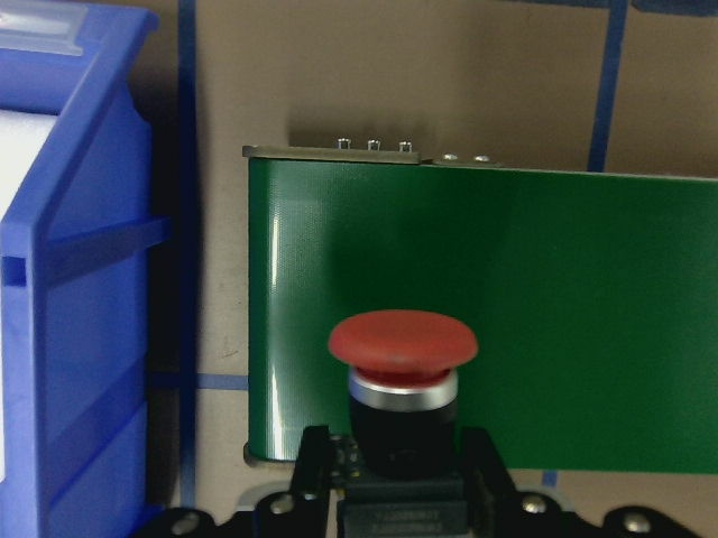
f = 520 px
<question>Does the surface at x=62, y=253 lie farther from the camera than the surface at x=347, y=429? Reply YES or NO.</question>
<answer>NO.</answer>
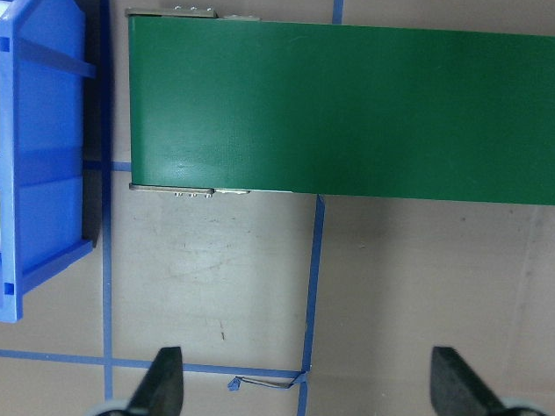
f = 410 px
<question>Does the surface at x=261, y=137 lie farther from the camera than the surface at x=206, y=239? Reply YES or NO.</question>
<answer>NO.</answer>
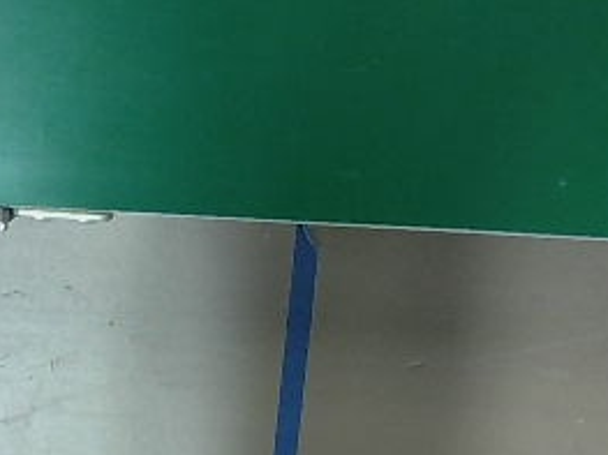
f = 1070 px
<question>Does the surface at x=116, y=234 lie farther from the camera than the surface at x=153, y=12? Reply YES or NO.</question>
<answer>YES.</answer>
